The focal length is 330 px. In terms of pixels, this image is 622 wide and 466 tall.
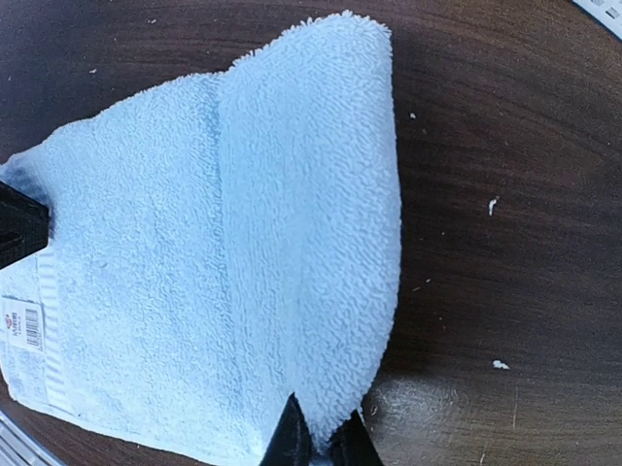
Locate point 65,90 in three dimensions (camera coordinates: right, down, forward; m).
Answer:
(-0.160, -0.090, 0.154)

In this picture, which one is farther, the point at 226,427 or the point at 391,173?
the point at 226,427

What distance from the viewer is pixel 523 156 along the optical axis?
0.388 ft

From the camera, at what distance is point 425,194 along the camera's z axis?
125 mm

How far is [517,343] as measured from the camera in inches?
4.66

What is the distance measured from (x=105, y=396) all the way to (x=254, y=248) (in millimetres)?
119

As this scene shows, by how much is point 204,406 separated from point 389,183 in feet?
0.379

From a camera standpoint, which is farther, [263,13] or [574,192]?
[263,13]

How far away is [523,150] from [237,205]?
0.390ft

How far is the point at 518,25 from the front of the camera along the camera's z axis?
4.60 inches

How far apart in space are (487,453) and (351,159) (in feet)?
0.493

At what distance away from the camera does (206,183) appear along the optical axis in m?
0.122

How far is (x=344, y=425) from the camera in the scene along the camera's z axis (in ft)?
0.233

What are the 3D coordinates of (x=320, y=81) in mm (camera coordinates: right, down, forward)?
(1, -43, 88)

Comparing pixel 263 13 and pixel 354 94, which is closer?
pixel 354 94

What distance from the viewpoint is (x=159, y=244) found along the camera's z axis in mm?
127

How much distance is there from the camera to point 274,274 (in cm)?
10.6

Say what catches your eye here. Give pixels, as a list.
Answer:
- white label (23,325)
